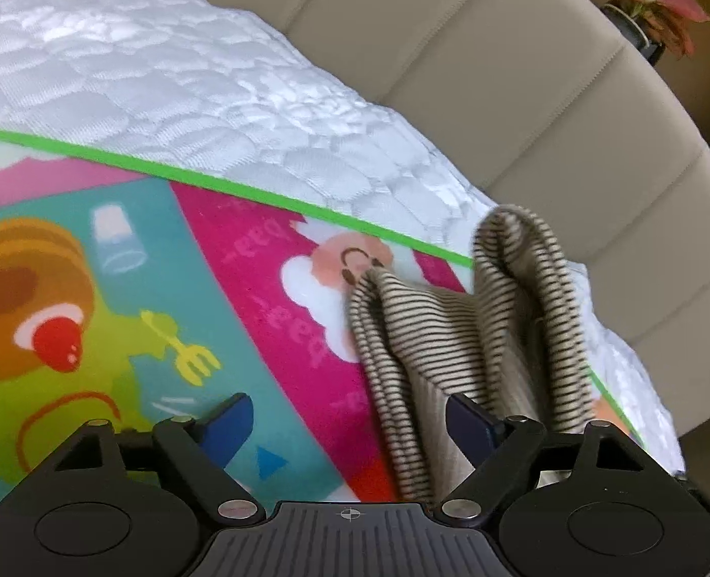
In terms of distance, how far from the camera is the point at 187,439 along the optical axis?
0.08 m

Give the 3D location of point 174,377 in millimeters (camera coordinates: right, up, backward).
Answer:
(-73, -35, -139)

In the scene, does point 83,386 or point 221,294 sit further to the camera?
point 221,294

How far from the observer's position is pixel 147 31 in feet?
0.94

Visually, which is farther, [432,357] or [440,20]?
[440,20]

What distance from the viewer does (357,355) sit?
199 mm

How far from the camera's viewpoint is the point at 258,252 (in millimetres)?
203

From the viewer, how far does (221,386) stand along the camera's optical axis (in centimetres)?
14.9

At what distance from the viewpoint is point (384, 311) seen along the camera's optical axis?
19.3 centimetres

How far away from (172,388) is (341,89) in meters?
0.42

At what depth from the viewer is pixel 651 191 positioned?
391mm

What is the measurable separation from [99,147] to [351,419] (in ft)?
0.70

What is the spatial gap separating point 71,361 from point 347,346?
0.440 ft

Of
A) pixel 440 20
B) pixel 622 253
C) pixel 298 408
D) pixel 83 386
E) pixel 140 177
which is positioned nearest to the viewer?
pixel 83 386

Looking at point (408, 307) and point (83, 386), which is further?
point (408, 307)

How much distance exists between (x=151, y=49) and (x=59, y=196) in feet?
0.73

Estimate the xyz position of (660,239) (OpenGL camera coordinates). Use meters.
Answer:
(0.438, 0.076, -0.413)

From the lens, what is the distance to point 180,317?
0.16 metres

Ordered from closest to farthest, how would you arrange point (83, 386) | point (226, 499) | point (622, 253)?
1. point (226, 499)
2. point (83, 386)
3. point (622, 253)

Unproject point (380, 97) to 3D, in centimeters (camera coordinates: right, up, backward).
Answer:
(3.4, 25.4, -46.0)

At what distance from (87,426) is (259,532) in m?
0.06

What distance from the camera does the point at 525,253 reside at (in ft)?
0.55

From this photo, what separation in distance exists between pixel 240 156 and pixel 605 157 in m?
0.44
